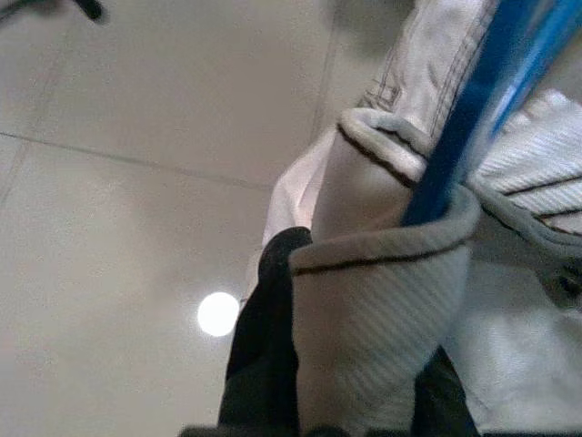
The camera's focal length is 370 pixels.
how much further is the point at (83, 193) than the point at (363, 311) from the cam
Around 62.6 cm, I think.
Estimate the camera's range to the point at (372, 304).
It's about 6.4 cm away.
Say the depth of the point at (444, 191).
Maybe 7.2 cm.
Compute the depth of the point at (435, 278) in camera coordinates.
It's roughly 6.4 cm from the lens.
